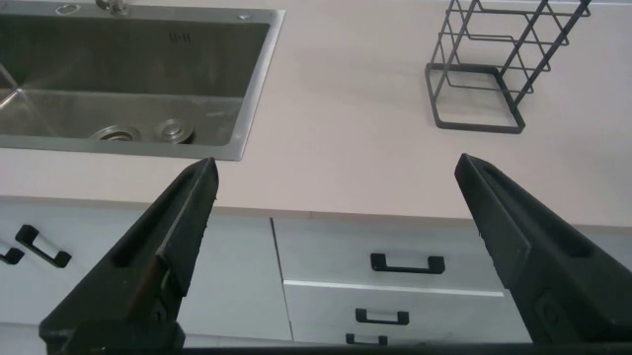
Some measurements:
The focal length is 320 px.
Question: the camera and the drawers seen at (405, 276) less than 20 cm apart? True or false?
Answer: False

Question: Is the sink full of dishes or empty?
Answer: Empty

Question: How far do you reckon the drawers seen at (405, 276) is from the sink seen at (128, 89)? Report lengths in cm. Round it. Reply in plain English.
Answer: Measured point to point, the drawers seen at (405, 276) and the sink seen at (128, 89) are 74 cm apart.

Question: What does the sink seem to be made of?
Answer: Stainless steel

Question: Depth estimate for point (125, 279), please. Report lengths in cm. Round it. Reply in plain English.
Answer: Along the camera's viewing axis, point (125, 279) is 7 cm out.

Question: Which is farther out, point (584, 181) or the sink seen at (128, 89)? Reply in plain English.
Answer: In this photo, of point (584, 181) and the sink seen at (128, 89), the more distant one is the sink seen at (128, 89).

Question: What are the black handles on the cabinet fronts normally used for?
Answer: Pulling drawers or doors open

